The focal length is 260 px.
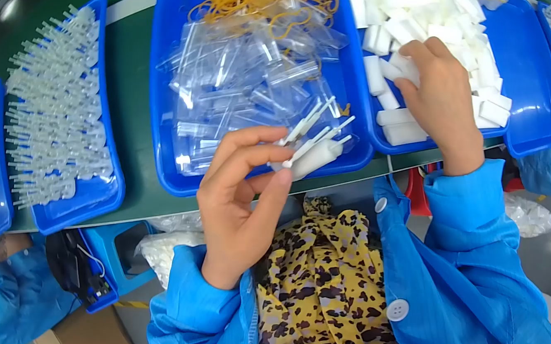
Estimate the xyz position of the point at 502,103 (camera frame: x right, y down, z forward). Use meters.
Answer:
(0.317, -0.095, 0.241)

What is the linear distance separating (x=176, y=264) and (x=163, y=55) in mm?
244

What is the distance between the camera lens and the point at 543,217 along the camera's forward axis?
52.7 cm

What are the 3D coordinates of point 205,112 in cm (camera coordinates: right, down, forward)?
(-7.8, -6.4, 26.7)

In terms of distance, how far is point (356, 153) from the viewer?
27.2cm

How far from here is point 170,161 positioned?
0.282 meters

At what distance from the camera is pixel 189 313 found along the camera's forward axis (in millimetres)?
226

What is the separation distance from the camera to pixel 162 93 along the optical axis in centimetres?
26.7

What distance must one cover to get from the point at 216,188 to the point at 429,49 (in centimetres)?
24.6

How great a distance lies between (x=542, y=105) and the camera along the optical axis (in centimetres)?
27.7

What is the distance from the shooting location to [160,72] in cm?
26.5

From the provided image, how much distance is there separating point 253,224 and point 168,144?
0.163 metres

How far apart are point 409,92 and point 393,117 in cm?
3.9

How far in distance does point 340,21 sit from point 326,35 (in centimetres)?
2.9

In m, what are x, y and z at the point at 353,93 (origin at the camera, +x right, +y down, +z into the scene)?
(0.087, -0.090, 0.268)

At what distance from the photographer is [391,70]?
0.269 meters

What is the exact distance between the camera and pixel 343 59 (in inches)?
10.78
